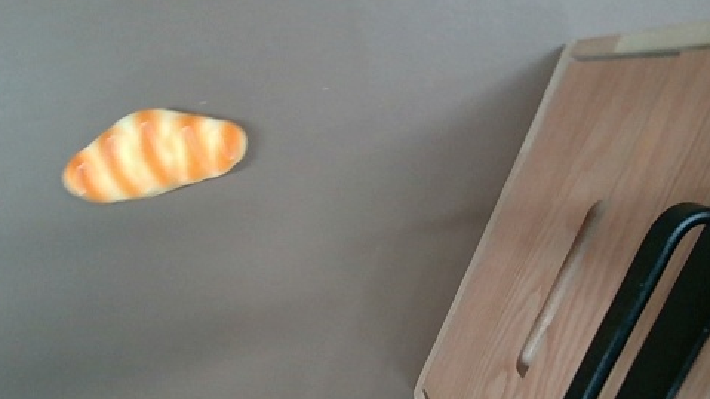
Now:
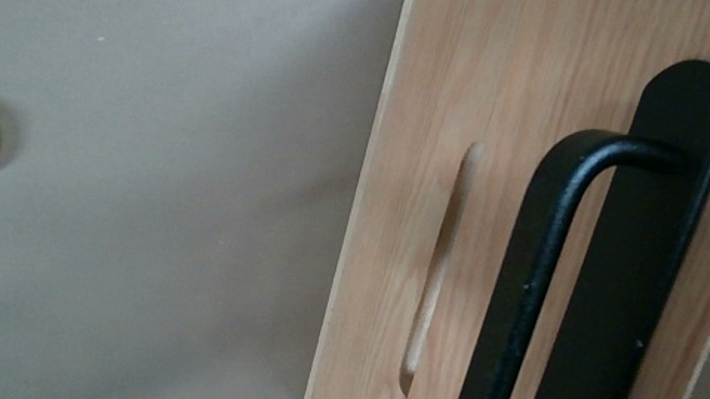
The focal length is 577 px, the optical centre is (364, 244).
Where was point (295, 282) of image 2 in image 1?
[427, 289]
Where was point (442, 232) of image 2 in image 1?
[566, 260]
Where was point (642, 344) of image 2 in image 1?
[707, 330]
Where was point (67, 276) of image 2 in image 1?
[264, 256]
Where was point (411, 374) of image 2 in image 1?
[525, 363]
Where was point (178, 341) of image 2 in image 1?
[331, 320]
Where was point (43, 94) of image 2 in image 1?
[279, 122]
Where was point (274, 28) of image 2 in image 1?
[448, 95]
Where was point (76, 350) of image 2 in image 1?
[257, 313]
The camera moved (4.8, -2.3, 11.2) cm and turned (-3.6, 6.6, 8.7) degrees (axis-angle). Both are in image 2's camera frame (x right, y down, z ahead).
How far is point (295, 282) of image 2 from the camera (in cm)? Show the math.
Same point in image 1: (427, 289)
Lens distortion: small
Corrected for the turn = (427, 289) rotated by (3.6, -6.6, -8.7) degrees = (364, 248)
Parallax in x = 364 - 295 = 69 px
Pixels from centre = 364 - 364 = 0 px
Depth = (focal length * move right - pixels from centre * move ahead) / parallax = (577 * 4.8 - 0 * 11.2) / 69 = (2769.6 - 0) / 69 = 2769.6 / 69 = 40.1 cm
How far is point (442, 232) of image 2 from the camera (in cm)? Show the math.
Same point in image 1: (566, 260)
Lens distortion: small
Corrected for the turn = (566, 260) rotated by (3.6, -6.6, -8.7) degrees = (492, 199)
Parallax in x = 492 - 442 = 50 px
Pixels from centre = 492 - 364 = 128 px
Depth = (focal length * move right - pixels from centre * move ahead) / parallax = (577 * 4.8 - 128 * 11.2) / 50 = (2769.6 - 1433.6) / 50 = 1336 / 50 = 26.7 cm
